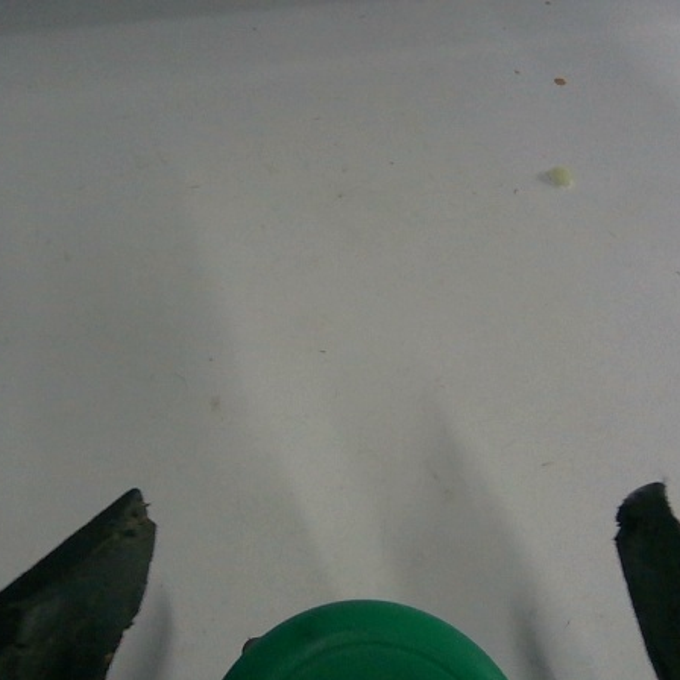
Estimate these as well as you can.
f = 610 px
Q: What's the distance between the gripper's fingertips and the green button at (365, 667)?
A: The green button at (365, 667) is located 3.0 cm from the end effector's fingertips.
